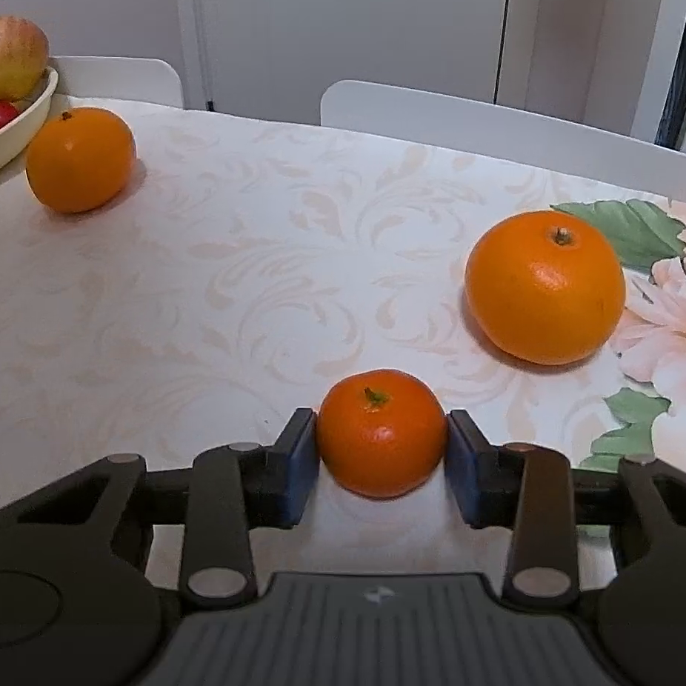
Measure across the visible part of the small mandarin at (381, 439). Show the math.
Real size: about 3.3 cm
Edge pixels: (381, 370), (381, 500)
Size in the image = 500 - 370 = 130 px
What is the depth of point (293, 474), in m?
0.104
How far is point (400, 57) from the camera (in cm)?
115.8
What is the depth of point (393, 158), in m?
0.294
